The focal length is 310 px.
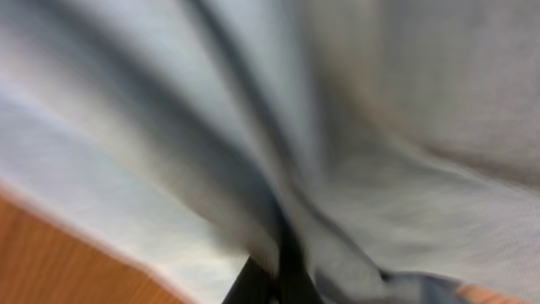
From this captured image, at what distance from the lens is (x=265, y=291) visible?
0.221 feet

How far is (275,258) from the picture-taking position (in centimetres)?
8.7

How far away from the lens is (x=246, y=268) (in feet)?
0.248

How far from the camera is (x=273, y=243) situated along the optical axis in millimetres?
96

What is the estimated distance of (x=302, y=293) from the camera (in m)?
0.063
